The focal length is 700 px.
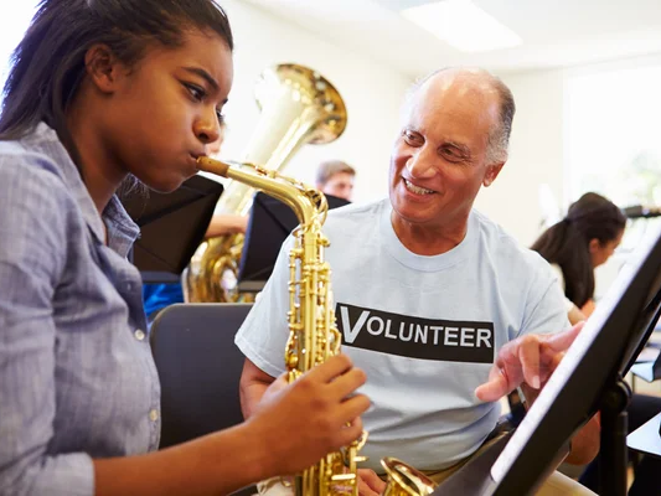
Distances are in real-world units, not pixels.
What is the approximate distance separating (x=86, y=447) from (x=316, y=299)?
497 millimetres

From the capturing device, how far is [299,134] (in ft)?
10.9

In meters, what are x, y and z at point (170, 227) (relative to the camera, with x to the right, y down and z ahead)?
(-0.52, -0.07, 2.31)

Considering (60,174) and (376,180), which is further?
(376,180)

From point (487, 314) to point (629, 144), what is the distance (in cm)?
623

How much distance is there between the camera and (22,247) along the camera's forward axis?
0.71m

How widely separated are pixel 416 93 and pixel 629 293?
39.4 inches

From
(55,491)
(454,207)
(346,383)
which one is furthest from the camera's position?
(454,207)

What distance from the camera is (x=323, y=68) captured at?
6464 millimetres

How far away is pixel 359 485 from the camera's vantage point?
1295 mm

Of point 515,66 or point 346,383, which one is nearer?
point 346,383

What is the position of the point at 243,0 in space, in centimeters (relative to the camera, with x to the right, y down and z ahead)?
(-68, -194, 552)

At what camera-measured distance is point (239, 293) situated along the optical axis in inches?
115

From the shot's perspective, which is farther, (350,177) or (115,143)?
(350,177)

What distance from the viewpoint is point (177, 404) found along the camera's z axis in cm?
157

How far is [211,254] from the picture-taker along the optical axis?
314 cm

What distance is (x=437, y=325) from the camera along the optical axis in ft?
4.79

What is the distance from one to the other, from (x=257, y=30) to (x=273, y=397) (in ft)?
17.0

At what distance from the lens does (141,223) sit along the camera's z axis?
7.40 feet

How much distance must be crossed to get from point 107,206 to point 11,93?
0.70 ft

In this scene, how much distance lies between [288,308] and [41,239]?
0.74m

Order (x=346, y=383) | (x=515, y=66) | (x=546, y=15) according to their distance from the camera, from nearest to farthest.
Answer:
1. (x=346, y=383)
2. (x=546, y=15)
3. (x=515, y=66)

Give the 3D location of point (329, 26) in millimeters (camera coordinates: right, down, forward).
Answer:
(-10, -1953, 6193)
